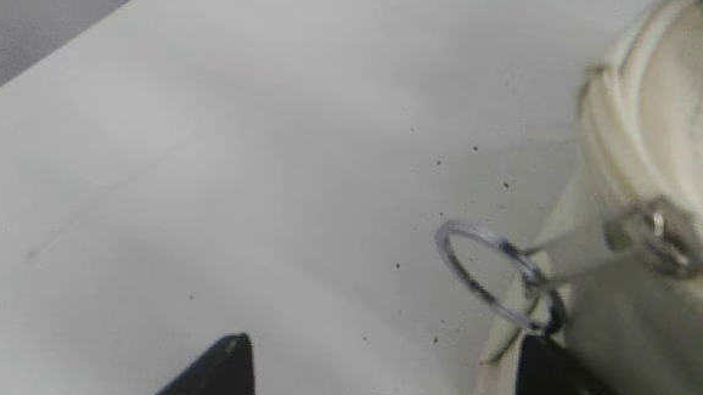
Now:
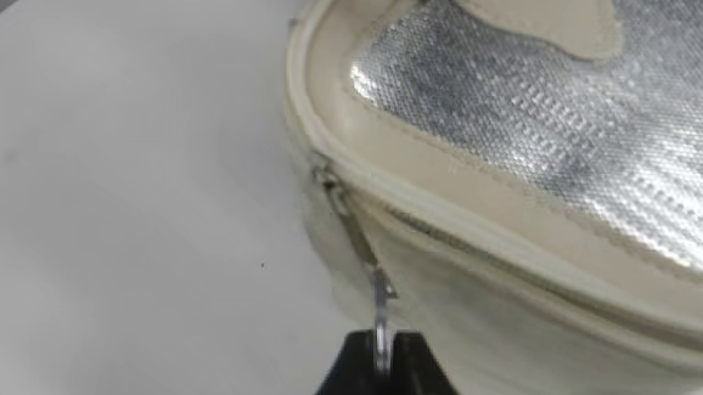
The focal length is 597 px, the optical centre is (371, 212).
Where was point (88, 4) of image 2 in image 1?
[138, 64]
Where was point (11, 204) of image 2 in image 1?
[44, 304]
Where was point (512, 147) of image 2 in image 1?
out of view
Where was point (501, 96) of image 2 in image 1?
out of view
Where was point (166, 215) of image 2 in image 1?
[246, 321]
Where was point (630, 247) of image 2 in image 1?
out of view
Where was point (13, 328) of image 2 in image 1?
out of view
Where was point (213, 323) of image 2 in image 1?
out of view
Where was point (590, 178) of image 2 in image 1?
out of view
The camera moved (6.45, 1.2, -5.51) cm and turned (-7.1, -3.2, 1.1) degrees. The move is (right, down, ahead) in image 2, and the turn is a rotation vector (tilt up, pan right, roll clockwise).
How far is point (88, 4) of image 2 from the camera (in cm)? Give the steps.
Match in image 1: (138, 64)
Lens distortion: small
Corrected for the turn = (138, 64) rotated by (7.1, 3.2, -1.1) degrees = (164, -9)
Disparity in x = 164 − 88 = 76 px
Pixels from centre = 164 − 371 = -207 px
Depth = (focal length × move right − pixels from centre × move ahead) / disparity = (597 × 6.45 − (-207) × (-5.51)) / 76 = (3850.65 − 1140.57) / 76 = 2710.08 / 76 = 35.7 cm
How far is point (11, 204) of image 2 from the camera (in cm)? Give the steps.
Match in image 1: (44, 304)
Lens distortion: small
Corrected for the turn = (44, 304) rotated by (7.1, 3.2, -1.1) degrees = (91, 233)
Disparity in x = 91 − 11 = 80 px
Pixels from centre = 91 − 371 = -280 px
Depth = (focal length × move right − pixels from centre × move ahead) / disparity = (597 × 6.45 − (-280) × (-5.51)) / 80 = (3850.65 − 1542.8) / 80 = 2307.85 / 80 = 28.8 cm
